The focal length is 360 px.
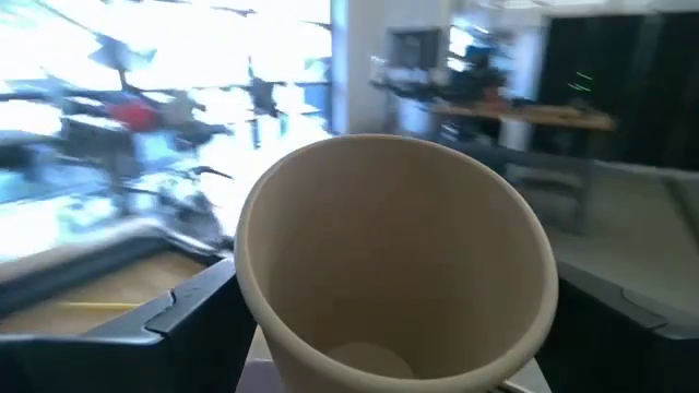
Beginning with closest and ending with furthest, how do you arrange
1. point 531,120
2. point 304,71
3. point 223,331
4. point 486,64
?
point 223,331, point 531,120, point 486,64, point 304,71

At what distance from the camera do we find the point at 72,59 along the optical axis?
107.23 inches

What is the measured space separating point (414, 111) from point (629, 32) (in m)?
1.942

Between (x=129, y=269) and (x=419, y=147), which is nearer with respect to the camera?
(x=419, y=147)

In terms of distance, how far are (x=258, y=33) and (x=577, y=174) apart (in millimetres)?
3206

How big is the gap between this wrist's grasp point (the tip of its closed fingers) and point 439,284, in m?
0.028

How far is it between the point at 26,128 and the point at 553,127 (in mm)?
3776

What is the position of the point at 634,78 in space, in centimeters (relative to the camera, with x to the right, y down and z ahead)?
(249.8, -108.0, 316.8)

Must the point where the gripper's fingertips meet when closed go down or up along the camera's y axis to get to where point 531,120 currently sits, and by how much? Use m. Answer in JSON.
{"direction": "up", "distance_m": 0.536}

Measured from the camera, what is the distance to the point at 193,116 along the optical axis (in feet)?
10.584

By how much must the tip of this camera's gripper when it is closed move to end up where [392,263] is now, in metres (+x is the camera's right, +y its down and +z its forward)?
(0.003, 0.006, 0.026)

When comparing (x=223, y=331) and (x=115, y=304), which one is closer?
(x=223, y=331)

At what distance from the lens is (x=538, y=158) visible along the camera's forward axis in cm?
253.7

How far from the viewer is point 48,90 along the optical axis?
8.527 ft

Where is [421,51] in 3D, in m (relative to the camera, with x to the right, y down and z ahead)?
(0.636, -1.424, 3.457)

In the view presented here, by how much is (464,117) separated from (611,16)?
157.3 cm

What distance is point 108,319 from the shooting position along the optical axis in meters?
0.454

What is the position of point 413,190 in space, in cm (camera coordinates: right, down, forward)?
(2.0, -0.3, 12.1)

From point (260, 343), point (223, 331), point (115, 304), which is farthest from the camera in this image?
point (115, 304)

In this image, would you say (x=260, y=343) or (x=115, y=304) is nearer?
(x=260, y=343)

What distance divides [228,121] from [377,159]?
3.913 meters

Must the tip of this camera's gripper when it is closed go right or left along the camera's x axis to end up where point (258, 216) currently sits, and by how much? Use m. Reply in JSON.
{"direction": "left", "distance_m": 0.036}

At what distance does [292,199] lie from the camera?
0.109m

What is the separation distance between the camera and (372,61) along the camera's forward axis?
3.835m

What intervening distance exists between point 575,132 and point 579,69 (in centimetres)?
96.1

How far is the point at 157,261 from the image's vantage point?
23.05 inches

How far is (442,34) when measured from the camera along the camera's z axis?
329.4 centimetres
